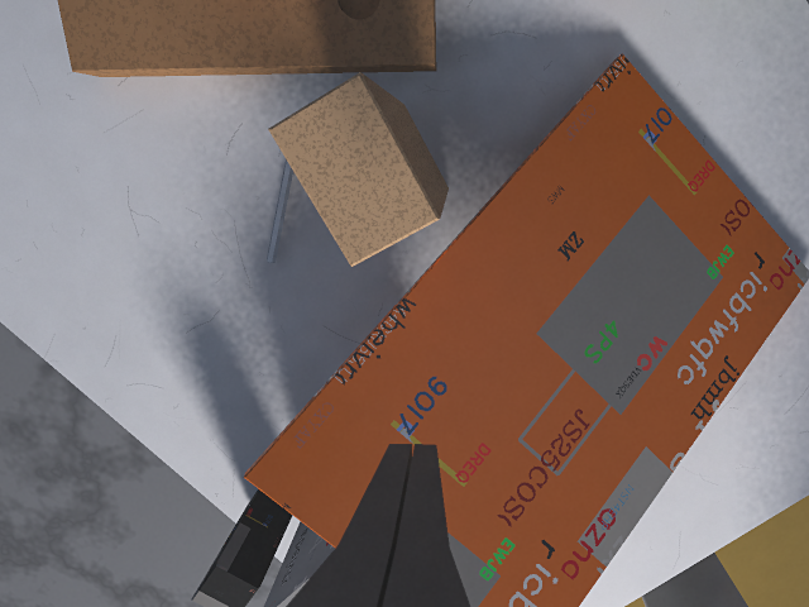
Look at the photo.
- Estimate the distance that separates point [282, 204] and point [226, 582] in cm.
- 19.2 cm
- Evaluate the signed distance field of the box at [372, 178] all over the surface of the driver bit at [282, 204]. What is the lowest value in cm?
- 2.8 cm
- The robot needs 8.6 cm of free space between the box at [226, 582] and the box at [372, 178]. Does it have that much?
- yes
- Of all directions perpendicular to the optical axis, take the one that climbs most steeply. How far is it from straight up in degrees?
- 72 deg
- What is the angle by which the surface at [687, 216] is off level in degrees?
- 24 deg
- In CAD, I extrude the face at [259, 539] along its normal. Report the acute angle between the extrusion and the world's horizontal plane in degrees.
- 0 deg
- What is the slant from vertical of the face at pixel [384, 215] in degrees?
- 90 deg
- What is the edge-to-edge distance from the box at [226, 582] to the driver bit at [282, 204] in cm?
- 13.5 cm
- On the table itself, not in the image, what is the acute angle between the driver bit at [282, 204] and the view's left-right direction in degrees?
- 75 deg
